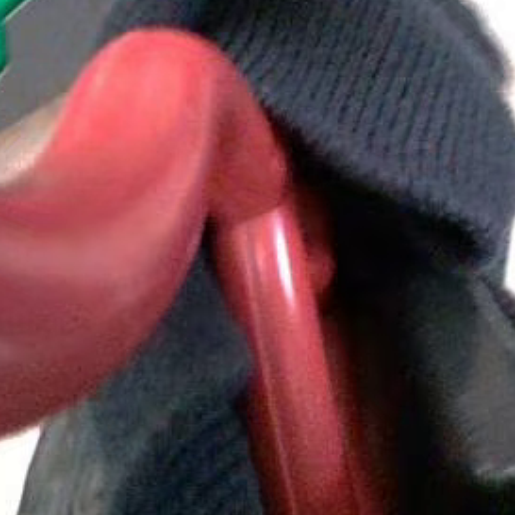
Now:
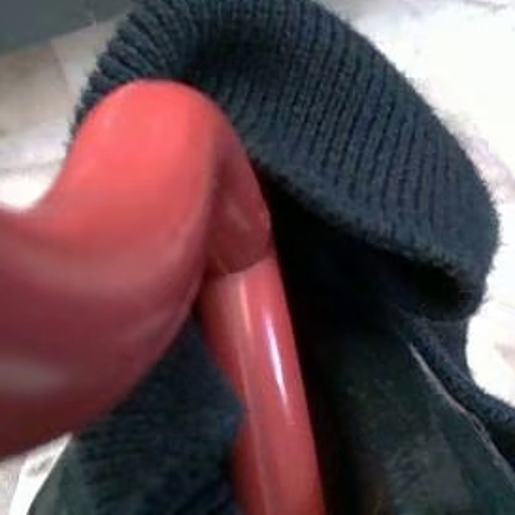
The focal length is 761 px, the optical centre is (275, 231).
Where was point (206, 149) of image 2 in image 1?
moved
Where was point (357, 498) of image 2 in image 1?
on the gripper
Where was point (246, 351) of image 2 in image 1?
moved
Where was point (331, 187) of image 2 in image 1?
moved
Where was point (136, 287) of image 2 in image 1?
moved
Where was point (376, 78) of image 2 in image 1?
on the gripper
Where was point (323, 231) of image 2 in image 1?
on the gripper
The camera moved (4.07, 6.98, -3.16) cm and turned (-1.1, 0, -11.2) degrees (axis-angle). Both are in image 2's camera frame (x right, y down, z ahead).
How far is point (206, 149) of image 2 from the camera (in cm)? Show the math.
Match in image 1: it moved, so can't triangulate
Depth ≈ 6.4 cm
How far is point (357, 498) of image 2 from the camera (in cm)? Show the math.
Match in image 1: it moves with the camera, so can't triangulate
Depth ≈ 6.3 cm
